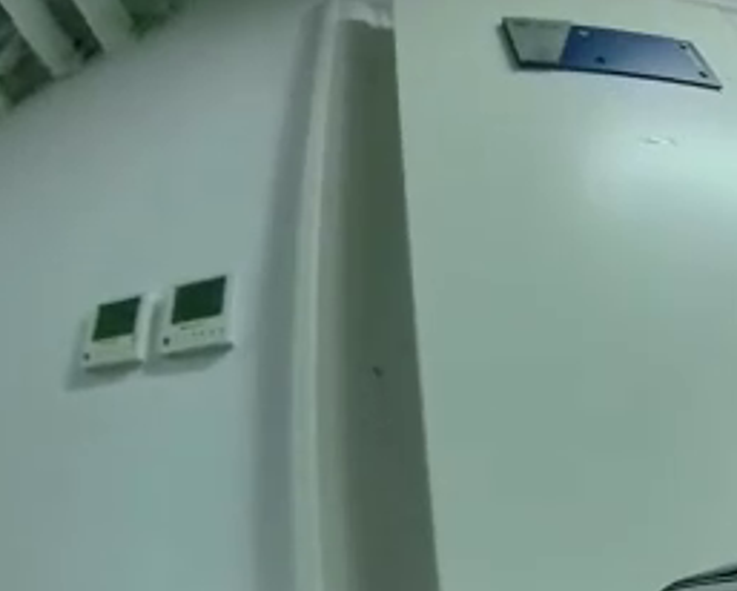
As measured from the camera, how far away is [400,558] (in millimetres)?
276

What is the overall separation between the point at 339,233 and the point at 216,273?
0.448 ft

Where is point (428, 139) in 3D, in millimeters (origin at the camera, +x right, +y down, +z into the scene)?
(54, -150, 415)

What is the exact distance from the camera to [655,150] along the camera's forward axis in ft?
1.274

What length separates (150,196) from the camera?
56.0cm

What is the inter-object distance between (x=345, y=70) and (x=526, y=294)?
0.444m

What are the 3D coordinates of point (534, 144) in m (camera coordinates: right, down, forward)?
(0.153, -0.150, 0.400)

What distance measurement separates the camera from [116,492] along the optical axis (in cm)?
36.7

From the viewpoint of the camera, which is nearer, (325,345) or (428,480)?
(428,480)

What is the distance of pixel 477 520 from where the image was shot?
0.775ft

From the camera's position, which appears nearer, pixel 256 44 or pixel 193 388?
pixel 193 388

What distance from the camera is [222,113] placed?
0.617m

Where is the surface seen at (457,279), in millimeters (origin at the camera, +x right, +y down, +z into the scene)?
(67, -13, 330)

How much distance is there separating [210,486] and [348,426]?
0.451 ft

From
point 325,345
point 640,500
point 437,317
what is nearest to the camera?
point 640,500

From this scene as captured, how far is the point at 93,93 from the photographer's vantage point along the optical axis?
77.9 centimetres

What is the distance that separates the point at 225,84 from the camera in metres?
0.659

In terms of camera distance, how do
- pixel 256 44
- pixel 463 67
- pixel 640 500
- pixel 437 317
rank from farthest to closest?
pixel 256 44 → pixel 463 67 → pixel 437 317 → pixel 640 500

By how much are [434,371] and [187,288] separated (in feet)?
0.961

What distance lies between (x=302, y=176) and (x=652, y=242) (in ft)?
1.189

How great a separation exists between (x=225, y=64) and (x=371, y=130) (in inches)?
13.56

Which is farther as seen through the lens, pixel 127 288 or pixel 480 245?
pixel 127 288

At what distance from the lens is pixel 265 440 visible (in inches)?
14.14
